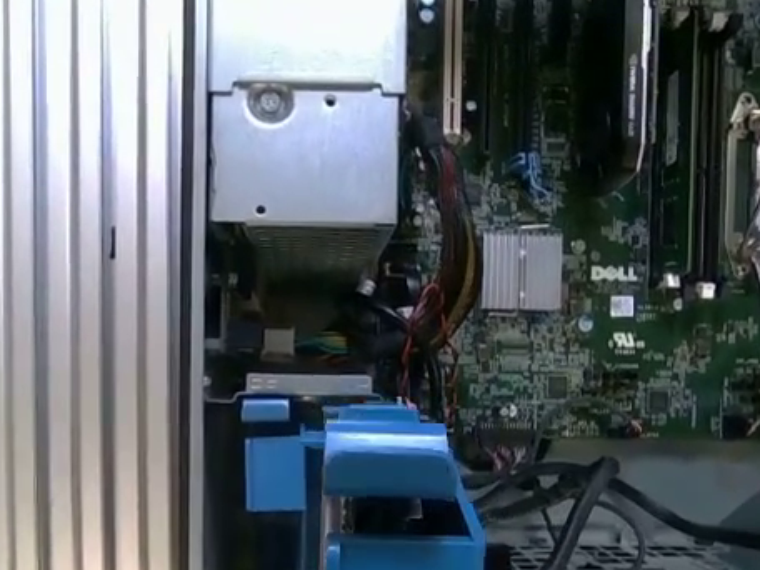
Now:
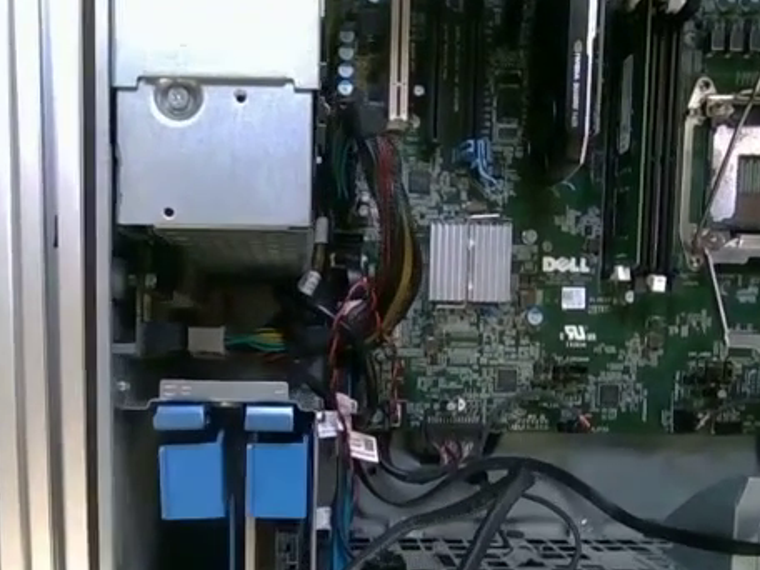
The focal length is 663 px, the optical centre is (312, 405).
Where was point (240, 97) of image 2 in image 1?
[330, 101]
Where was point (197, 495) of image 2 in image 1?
[280, 487]
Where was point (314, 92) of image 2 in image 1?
[400, 96]
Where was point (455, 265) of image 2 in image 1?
[507, 274]
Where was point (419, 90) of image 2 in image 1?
[471, 106]
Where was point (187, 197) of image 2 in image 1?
[278, 196]
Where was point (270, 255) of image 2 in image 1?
[340, 259]
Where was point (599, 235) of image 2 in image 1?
[646, 245]
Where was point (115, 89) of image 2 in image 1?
[212, 93]
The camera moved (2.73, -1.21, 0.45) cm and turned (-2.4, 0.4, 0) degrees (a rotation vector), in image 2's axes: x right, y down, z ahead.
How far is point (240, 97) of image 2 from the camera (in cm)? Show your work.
Match in image 1: (330, 101)
Lens distortion: small
With the camera's turn undone = (330, 101) rotated by (2.4, -0.4, 0) degrees = (326, 67)
Parallax in x = 326 - 240 = 86 px
Pixels from centre = 326 - 312 = 14 px
Depth = (focal length · move right - pixels from centre · move ahead) / parallax = (663 · 2.73 - 14 · 0.45) / 86 = (1809.99 - 6.3) / 86 = 1803.69 / 86 = 21.0 cm
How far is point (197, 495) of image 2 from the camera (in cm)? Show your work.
Match in image 1: (280, 487)
Lens distortion: small
With the camera's turn undone = (280, 487) rotated by (2.4, -0.4, 0) degrees = (276, 459)
Parallax in x = 276 - 197 = 79 px
Pixels from centre = 276 - 312 = -36 px
Depth = (focal length · move right - pixels from centre · move ahead) / parallax = (663 · 2.73 - (-36) · 0.45) / 79 = (1809.99 - (-16.2)) / 79 = 1826.19 / 79 = 23.1 cm
